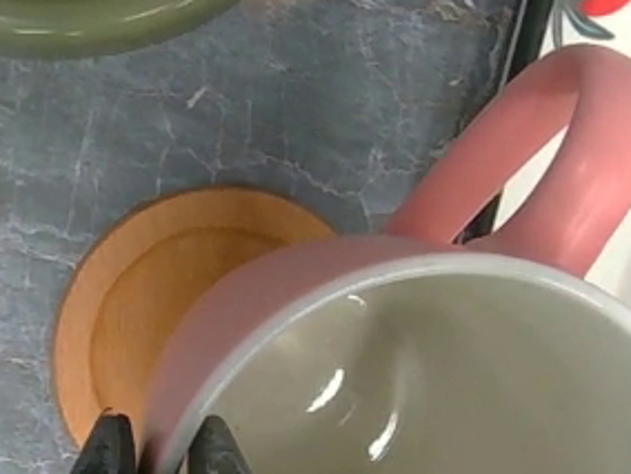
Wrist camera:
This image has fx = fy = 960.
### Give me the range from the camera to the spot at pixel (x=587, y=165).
14.1 cm

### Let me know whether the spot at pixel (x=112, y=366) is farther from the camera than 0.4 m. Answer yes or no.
No

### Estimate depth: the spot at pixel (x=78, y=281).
24.7 cm

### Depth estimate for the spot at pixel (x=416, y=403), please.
20.0 cm

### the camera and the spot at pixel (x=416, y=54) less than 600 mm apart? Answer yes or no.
Yes

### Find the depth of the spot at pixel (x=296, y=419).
20.4 cm

